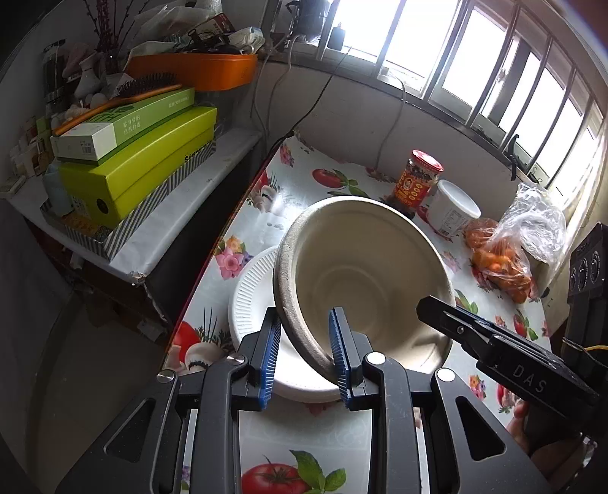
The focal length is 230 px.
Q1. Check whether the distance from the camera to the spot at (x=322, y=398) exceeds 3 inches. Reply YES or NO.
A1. YES.

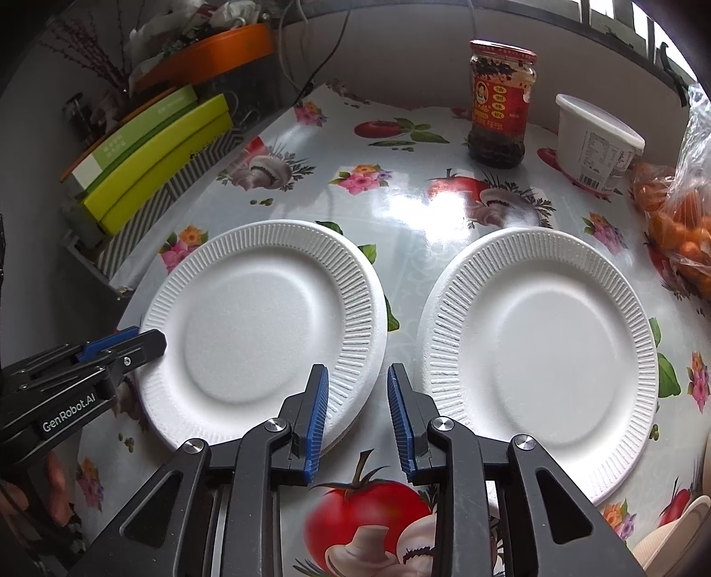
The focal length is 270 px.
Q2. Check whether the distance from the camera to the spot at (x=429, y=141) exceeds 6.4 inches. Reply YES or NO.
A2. YES.

